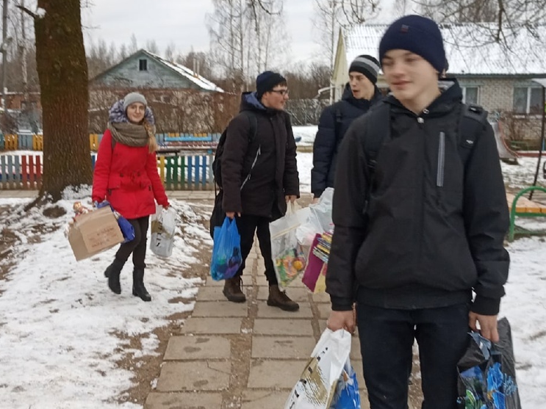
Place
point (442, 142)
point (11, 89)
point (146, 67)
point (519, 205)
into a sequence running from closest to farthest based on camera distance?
point (442, 142), point (519, 205), point (146, 67), point (11, 89)

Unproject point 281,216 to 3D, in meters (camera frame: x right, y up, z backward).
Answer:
(0.06, -0.09, -5.17)

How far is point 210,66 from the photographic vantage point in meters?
47.6

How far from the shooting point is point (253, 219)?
17.0 ft

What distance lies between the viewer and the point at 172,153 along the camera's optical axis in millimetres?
17915

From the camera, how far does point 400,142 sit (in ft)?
7.61

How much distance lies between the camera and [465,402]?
234cm

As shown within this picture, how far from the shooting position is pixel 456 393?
2410mm

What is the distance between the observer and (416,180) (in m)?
2.29

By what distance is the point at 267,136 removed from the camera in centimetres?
498

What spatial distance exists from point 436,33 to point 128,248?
3.57 metres

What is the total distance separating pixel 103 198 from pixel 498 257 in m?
3.42

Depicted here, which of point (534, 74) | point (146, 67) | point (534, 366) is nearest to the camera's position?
point (534, 366)

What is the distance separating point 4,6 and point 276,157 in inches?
1198

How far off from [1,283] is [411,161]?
4855mm

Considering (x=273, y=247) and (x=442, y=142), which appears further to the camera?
(x=273, y=247)

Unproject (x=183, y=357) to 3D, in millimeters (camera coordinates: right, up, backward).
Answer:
(-604, -1034, -4259)

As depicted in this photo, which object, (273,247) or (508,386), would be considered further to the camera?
(273,247)

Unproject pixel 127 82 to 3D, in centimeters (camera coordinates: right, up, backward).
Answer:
(-903, 759, -3885)

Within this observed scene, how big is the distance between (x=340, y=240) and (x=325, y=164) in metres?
2.67

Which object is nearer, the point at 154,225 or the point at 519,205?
the point at 154,225

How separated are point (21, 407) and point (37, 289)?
2315mm

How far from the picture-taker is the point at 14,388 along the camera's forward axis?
3591mm
